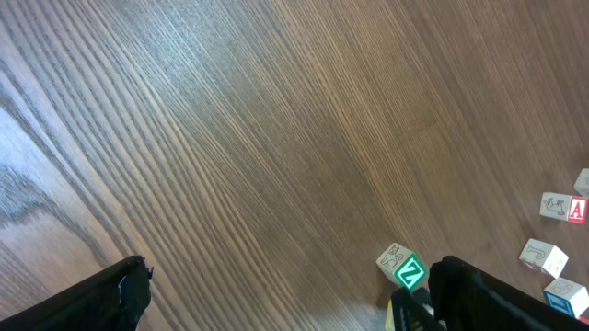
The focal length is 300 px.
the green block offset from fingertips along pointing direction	14.2 cm
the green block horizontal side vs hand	Right
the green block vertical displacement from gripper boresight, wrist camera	Down by 14.5 cm
